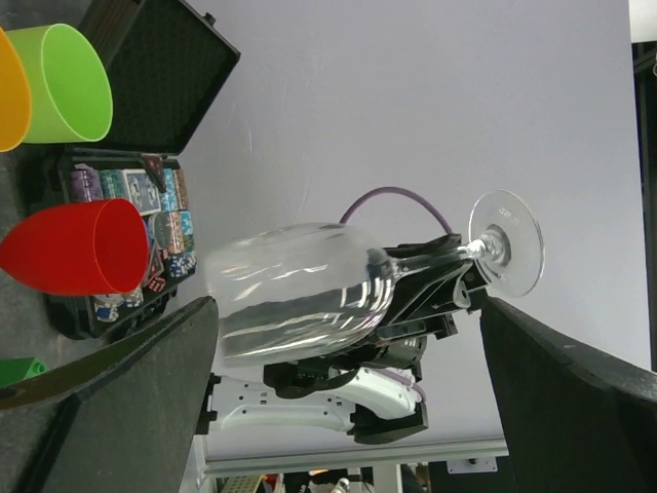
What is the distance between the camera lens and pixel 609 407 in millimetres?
70

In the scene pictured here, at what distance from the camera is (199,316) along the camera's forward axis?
129 millimetres

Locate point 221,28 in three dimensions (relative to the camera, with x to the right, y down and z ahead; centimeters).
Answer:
(-20.8, -42.5, 87.6)

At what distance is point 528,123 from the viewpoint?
836 mm

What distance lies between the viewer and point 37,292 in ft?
1.67

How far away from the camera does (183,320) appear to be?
0.12 m

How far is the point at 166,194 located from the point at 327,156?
315 millimetres

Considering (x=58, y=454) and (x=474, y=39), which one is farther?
(x=474, y=39)

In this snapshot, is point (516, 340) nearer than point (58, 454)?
No

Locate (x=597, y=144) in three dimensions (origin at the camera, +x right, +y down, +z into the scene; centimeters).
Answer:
(52.6, -19.9, 82.7)

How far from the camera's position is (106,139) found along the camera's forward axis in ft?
1.90

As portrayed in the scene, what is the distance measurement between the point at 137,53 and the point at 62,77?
0.591 feet

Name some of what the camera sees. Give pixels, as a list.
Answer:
- green glass (64,82)
- wine glass (300,287)

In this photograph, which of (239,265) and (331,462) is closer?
(239,265)

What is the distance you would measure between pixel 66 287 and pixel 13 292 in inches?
6.58

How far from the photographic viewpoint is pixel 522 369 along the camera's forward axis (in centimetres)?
10.6

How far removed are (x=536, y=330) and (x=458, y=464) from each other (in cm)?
107.1

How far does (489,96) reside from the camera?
84.0 centimetres
